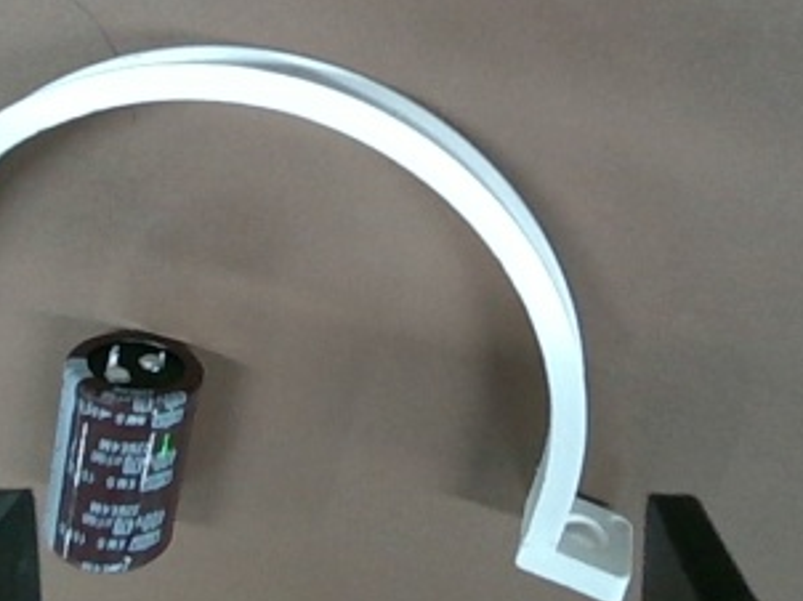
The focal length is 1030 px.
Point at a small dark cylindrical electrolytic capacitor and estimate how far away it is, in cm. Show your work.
Position in the image: (126, 450)
Endpoints: (96, 569), (140, 334)
Apparent size = √((140 − 96)² + (569 − 334)²) = 239 px
Actual size ≈ 5.2 cm
Distance from the camera = focal length × actual size / apparent size = 1030 × 5.2 / 239 = 22.4 cm
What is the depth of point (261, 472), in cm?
25.3
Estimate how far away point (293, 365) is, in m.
0.244
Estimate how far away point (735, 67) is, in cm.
21.7
